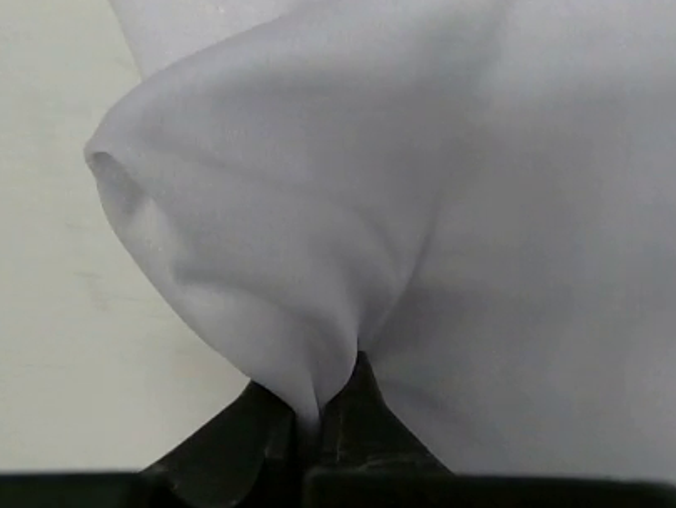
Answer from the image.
- the white t-shirt @ (593, 167) z distance from camera: 14.0 cm
- camera-to-pixel (543, 62) distance: 13.3 cm
- point-to-point distance pixel (511, 311)–the white t-shirt @ (593, 167): 3.6 cm
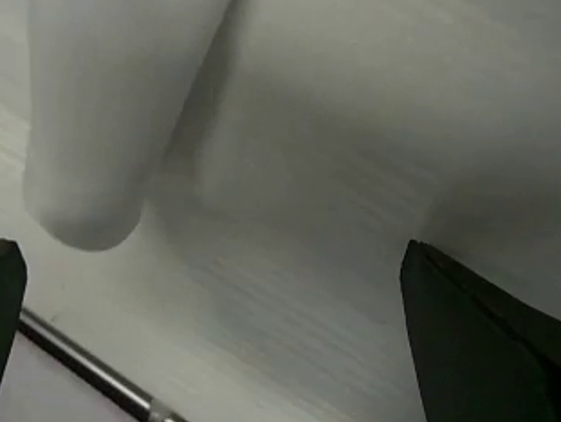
- pixel (181, 284) z distance from camera: 19.3 cm
- camera-to-pixel (208, 350) distance: 20.4 cm
- point-to-point distance pixel (51, 293)–pixel (208, 350): 6.1 cm
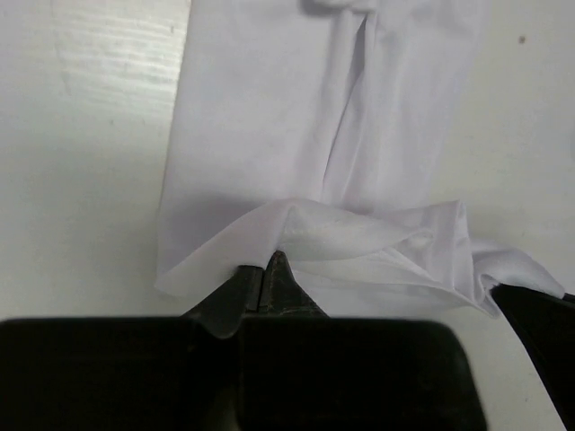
- the white t-shirt @ (269, 117) z distance from camera: 24.6 cm
- camera-to-pixel (96, 180) distance: 22.4 cm
- point-to-point distance pixel (67, 127)–the white t-shirt @ (269, 117): 12.7 cm
